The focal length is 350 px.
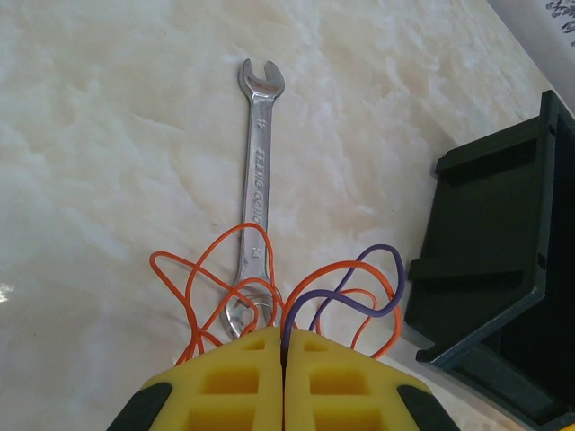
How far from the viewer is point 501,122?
0.350 metres

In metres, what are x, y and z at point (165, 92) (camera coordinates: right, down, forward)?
(-0.056, -0.061, 0.169)

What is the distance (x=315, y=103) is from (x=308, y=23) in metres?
0.059

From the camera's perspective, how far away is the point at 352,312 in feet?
0.658

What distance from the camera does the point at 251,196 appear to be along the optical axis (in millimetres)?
177

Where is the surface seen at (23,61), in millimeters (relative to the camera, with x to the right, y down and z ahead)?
(-103, -63, 140)

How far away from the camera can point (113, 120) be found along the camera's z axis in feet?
0.503

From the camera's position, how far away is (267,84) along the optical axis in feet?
0.642

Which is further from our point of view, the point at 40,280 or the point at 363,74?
the point at 363,74

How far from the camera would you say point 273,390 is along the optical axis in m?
0.063

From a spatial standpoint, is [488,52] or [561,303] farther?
[488,52]

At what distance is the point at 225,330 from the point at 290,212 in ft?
0.231

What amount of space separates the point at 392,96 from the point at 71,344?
0.250 m

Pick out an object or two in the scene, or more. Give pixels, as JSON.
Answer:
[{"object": "dark blue wire", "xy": [401, 270]}]

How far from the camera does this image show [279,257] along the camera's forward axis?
0.600ft

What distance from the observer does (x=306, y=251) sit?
0.192 meters

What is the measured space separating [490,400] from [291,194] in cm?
16.3

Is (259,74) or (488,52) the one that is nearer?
(259,74)
